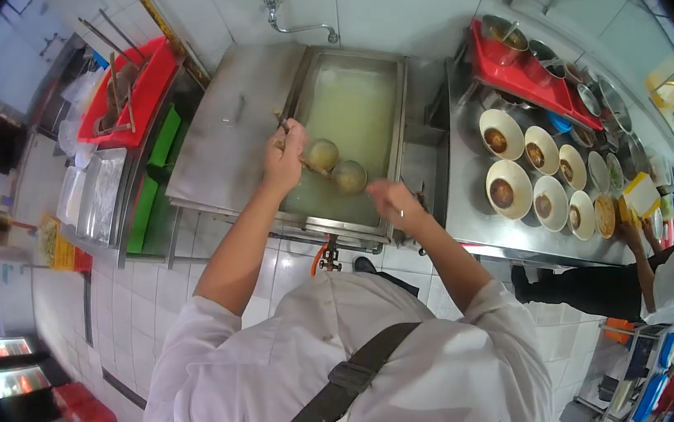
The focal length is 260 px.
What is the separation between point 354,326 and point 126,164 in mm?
909

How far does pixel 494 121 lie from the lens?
58.8 cm

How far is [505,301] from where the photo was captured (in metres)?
0.32

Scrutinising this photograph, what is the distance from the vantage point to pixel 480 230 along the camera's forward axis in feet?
1.93

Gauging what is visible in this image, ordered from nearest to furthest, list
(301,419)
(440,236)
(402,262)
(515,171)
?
(301,419)
(440,236)
(515,171)
(402,262)

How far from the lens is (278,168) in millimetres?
383

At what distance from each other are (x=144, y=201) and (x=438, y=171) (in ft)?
3.85

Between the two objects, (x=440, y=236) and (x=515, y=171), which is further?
(x=515, y=171)

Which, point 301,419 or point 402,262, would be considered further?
point 402,262

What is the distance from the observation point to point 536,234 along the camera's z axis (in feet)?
1.90

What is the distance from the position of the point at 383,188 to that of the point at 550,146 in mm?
579

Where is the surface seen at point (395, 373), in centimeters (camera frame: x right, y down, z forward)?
(4.9, 13.5, 17.8)

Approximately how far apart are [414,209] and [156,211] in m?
1.07

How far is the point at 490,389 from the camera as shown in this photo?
14.9 cm

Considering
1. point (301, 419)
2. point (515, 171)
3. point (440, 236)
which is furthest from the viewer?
point (515, 171)

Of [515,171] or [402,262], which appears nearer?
[515,171]

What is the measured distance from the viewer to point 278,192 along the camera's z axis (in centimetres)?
39.1

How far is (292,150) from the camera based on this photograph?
0.39 m

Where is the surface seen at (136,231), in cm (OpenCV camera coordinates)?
(-89.5, 8.4, 87.9)

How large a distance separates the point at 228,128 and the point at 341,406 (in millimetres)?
722

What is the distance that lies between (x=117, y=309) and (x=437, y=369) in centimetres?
226.5

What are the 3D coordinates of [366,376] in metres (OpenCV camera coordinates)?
(0.025, 0.137, 0.179)

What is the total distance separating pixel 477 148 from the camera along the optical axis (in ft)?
2.10
